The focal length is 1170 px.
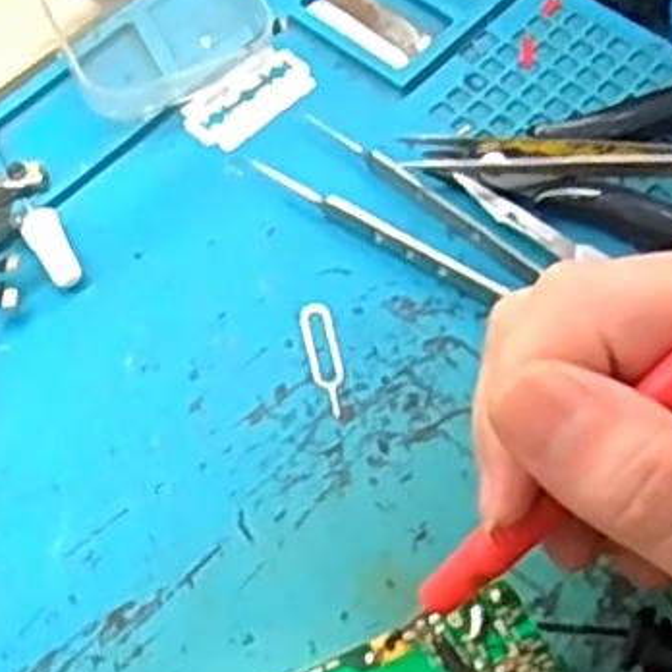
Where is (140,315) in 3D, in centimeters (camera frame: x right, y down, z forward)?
(-5.4, -0.6, 32.0)

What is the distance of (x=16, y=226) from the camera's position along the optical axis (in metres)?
0.324

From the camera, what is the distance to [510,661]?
10.06 inches

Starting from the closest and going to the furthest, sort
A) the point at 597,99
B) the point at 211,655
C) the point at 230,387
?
the point at 211,655 → the point at 230,387 → the point at 597,99

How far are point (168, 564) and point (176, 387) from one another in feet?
0.157

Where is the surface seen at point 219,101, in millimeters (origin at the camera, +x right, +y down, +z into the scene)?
(-36, -72, 355)

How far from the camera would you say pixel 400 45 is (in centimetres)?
36.6

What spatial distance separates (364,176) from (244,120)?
4.3 centimetres

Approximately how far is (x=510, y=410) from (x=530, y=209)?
0.133m

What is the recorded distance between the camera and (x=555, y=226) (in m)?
0.329

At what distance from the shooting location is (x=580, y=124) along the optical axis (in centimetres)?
35.4

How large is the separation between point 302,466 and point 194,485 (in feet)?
0.091

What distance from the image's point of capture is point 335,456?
0.301 metres

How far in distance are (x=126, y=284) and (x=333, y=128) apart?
0.078 m

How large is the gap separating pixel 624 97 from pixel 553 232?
60 millimetres

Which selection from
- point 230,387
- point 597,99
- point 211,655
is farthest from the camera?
point 597,99

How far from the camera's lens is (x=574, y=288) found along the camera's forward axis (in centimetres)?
21.7

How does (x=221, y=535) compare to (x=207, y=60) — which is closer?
(x=221, y=535)

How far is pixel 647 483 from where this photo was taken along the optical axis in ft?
0.663

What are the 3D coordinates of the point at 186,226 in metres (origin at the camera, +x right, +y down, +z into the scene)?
(-0.043, -0.031, 0.334)

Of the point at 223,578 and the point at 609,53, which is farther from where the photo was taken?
the point at 609,53

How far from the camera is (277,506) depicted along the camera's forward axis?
0.966 ft
